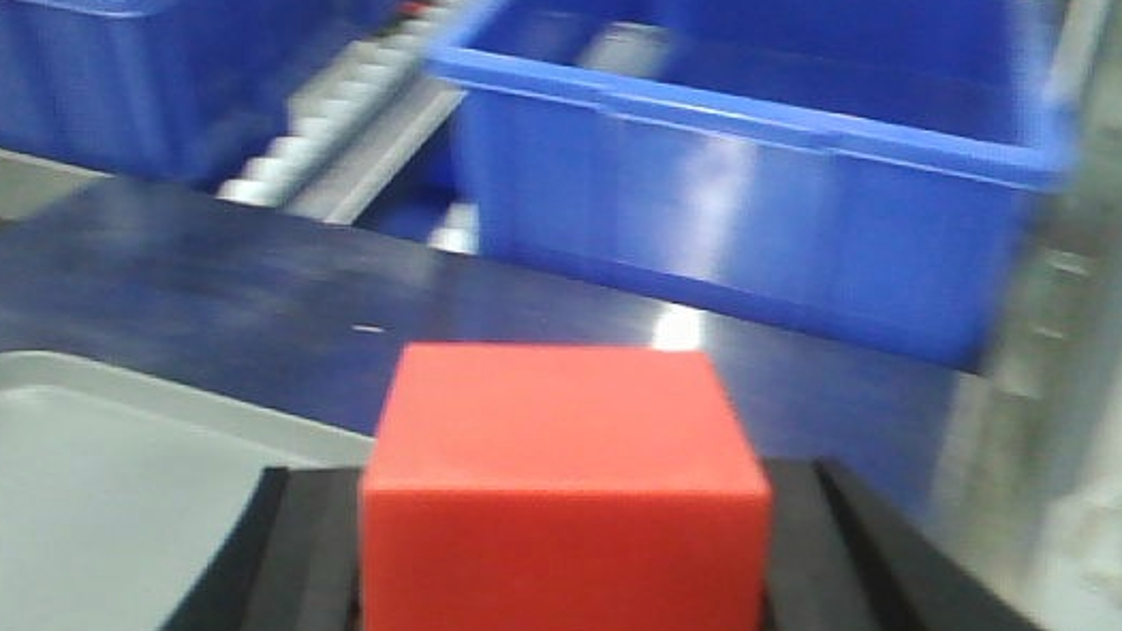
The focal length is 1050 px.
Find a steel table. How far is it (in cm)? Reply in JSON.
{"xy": [187, 276], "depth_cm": 64.0}
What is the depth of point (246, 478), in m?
0.48
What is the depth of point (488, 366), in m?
0.11
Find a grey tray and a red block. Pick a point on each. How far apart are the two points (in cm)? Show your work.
Grey tray: pixel (16, 520), depth ≈ 46.2 cm
Red block: pixel (558, 595), depth ≈ 8.8 cm
Gap across the image ≈ 24.9 cm
Depth gap = 46.2 − 8.8 = 37.4 cm
Distance = √(gap across the image² + depth gap²) = √(24.9² + 37.4²) = 44.9 cm
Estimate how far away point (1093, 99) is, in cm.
65.7
